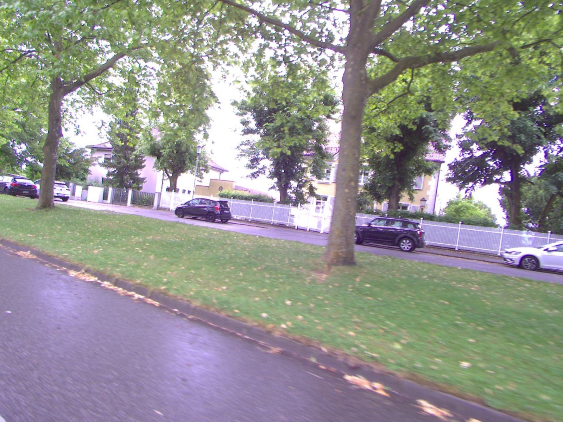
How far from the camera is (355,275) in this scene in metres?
7.42

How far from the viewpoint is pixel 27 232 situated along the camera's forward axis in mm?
9838

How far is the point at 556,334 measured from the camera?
16.9 ft

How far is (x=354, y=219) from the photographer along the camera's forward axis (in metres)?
8.11

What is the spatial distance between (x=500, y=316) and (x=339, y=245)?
3307mm

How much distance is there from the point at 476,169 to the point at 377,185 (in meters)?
6.36

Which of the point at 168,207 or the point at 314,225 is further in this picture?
the point at 168,207

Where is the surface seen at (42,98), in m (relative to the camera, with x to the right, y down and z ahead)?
(-13.12, -5.91, 18.95)

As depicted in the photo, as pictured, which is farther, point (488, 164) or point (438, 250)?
point (488, 164)

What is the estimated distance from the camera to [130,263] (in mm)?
7290

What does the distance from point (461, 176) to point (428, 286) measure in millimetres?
16696

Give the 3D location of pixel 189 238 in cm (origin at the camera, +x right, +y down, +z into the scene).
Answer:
(-302, 89, 1125)

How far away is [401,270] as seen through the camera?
8837 millimetres

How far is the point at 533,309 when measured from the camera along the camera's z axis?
21.0ft

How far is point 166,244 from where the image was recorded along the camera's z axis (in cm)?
995

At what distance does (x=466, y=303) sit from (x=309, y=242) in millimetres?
9176

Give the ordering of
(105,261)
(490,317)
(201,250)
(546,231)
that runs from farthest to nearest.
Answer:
(546,231) > (201,250) > (105,261) > (490,317)

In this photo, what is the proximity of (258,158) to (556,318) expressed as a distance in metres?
22.3

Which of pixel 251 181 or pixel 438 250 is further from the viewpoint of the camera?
pixel 251 181

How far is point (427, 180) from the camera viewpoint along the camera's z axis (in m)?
30.2

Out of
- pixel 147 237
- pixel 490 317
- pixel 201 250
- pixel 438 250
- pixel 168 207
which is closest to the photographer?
pixel 490 317

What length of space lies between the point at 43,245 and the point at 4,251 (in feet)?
2.55

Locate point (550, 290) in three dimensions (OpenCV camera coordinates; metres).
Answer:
(6.51, 1.86, 8.49)
